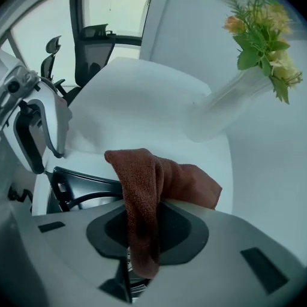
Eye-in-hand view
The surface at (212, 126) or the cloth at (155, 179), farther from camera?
surface at (212, 126)
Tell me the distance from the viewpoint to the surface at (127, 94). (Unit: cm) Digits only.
27
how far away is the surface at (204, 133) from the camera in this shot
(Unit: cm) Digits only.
23
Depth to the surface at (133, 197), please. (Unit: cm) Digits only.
8
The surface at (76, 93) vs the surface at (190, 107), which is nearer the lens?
surface at (190, 107)
